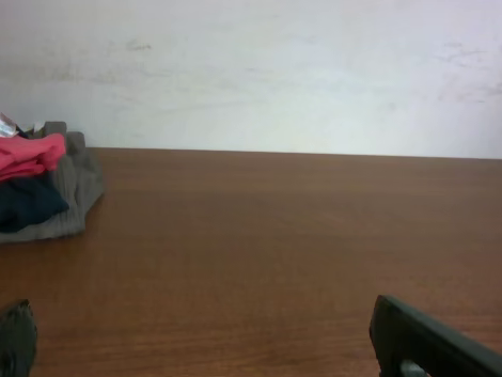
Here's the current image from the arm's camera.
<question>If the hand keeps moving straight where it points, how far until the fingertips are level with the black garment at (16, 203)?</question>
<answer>Approx. 230 millimetres.</answer>
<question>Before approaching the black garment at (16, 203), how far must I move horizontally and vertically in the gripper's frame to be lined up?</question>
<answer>187 millimetres left and 87 millimetres down.</answer>
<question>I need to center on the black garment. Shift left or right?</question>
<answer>Left.</answer>
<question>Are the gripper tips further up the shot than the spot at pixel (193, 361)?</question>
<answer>Yes.</answer>
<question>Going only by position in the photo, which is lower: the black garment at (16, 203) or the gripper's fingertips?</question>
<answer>The gripper's fingertips.</answer>
